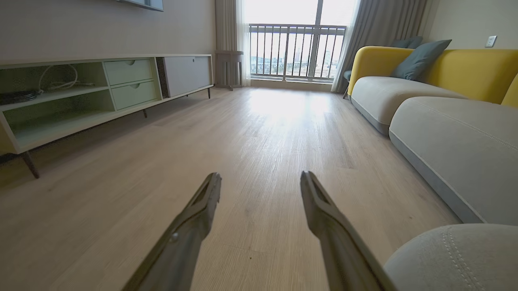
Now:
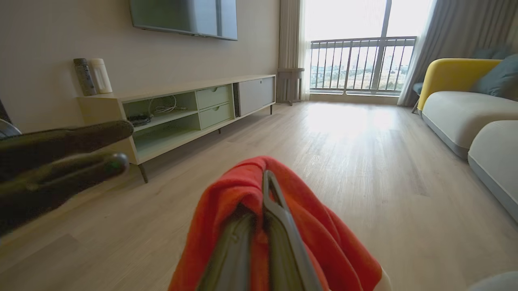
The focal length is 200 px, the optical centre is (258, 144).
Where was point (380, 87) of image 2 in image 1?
[316, 74]
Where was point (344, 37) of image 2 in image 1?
[281, 22]
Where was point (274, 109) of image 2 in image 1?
[213, 93]
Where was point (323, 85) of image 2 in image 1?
[263, 71]
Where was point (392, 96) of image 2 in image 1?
[326, 83]
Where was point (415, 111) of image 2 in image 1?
[345, 97]
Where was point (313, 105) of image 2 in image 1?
[254, 91]
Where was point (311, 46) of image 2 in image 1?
[250, 29]
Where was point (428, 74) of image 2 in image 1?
[356, 60]
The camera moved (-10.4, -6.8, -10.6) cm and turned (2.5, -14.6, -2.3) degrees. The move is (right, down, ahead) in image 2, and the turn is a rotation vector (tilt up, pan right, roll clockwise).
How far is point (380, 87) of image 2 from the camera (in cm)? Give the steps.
Same point in image 1: (316, 74)
Lens distortion: small
Corrected for the turn = (316, 74) rotated by (-2.5, 14.6, 2.3) degrees = (379, 80)
Disparity in y = 80 - 87 = -7 px, too small to triangulate
Depth by eye ≈ 315.4 cm
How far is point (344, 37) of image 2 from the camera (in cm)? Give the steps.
Same point in image 1: (281, 22)
Lens distortion: small
Corrected for the turn = (281, 22) rotated by (-2.5, 14.6, 2.3) degrees = (339, 28)
Disparity in y = 28 - 37 = -9 px, too small to triangulate
Depth by eye ≈ 311.6 cm
